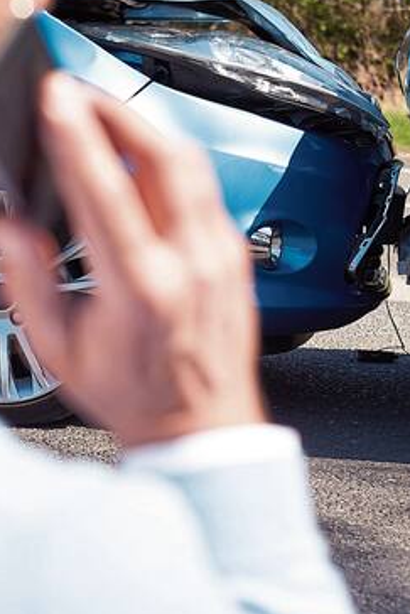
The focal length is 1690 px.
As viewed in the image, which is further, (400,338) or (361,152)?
(400,338)

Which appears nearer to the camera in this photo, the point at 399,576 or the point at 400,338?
the point at 399,576

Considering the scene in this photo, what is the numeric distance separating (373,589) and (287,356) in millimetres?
2738

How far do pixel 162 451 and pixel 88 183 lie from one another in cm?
13

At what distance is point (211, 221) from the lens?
0.79 meters

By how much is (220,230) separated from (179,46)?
4.08 metres

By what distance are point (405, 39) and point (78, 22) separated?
0.95 metres

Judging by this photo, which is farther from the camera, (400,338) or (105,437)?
(400,338)

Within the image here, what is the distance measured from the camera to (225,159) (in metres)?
4.74

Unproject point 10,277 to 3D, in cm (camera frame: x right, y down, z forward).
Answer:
(-9, -1, 80)

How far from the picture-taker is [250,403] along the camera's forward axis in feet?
2.60

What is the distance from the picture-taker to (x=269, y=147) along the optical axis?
479cm

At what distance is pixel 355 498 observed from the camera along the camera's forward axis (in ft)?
13.7

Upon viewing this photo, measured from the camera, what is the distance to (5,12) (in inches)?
32.1

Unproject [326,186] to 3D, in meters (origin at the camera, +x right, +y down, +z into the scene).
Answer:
(0.35, -0.35, 4.87)

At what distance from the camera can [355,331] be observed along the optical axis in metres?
6.67

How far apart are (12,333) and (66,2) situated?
3.17 feet

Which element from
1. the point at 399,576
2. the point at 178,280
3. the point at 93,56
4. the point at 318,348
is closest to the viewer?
the point at 178,280

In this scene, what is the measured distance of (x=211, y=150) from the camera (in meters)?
4.71

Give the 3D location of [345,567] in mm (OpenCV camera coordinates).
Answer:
(301, 560, 3637)

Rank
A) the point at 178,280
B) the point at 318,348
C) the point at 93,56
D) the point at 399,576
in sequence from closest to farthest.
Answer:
1. the point at 178,280
2. the point at 399,576
3. the point at 93,56
4. the point at 318,348

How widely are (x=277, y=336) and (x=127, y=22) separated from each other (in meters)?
1.08

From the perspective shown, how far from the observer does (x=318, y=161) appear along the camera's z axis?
191 inches
